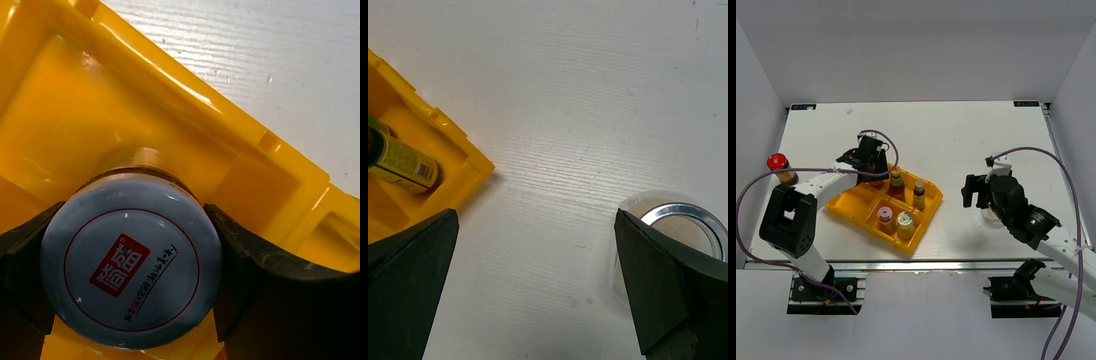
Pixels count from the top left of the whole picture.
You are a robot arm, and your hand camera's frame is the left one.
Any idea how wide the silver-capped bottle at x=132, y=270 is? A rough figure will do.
approximately 6 centimetres

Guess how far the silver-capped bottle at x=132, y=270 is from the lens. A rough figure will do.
approximately 10 centimetres

